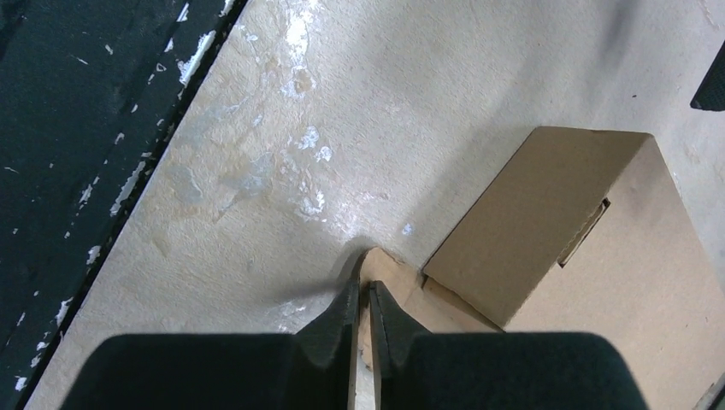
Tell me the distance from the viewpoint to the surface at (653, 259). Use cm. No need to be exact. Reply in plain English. Looking through the camera, the surface at (653, 259) is about 16 centimeters away.
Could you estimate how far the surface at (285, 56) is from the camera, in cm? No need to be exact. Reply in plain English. In this image, the depth of the surface at (285, 56) is roughly 13 centimeters.
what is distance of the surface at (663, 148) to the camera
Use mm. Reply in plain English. Relative to the camera, the surface at (663, 148) sits at a depth of 224 millimeters.
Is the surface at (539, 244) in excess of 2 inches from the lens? yes
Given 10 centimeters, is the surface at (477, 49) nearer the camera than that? no
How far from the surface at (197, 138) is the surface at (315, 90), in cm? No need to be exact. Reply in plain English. The distance from the surface at (315, 90) to the surface at (197, 138) is 4 centimeters.
